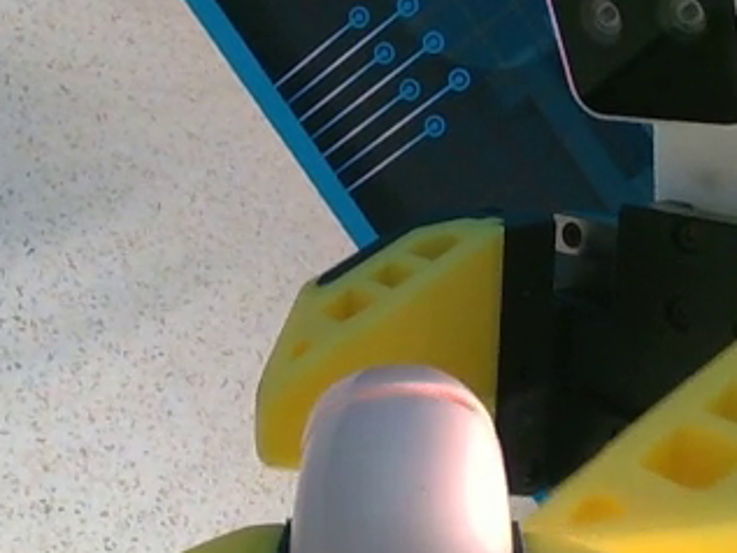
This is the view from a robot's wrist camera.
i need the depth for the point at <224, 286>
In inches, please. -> 21.5 inches
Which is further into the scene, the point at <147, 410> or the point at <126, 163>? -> the point at <126, 163>
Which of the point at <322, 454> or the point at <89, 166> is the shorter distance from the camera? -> the point at <322, 454>
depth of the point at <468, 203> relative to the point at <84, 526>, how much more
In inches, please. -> 14.8 inches
